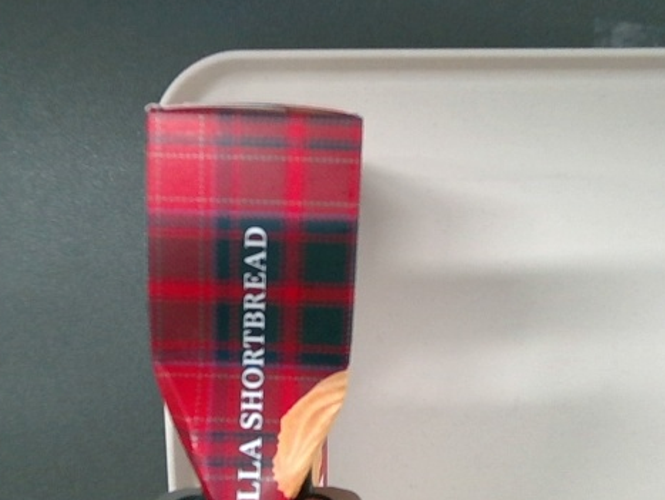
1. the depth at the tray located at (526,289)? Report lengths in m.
0.236
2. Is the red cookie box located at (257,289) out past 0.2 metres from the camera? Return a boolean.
False
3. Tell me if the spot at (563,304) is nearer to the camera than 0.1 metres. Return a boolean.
False
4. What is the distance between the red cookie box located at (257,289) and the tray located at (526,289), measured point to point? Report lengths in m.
0.170
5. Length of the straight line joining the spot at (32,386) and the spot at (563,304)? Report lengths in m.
0.224
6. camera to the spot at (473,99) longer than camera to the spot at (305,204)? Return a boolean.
True
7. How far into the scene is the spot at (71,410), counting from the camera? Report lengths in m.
0.219
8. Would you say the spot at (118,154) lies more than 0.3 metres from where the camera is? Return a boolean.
False
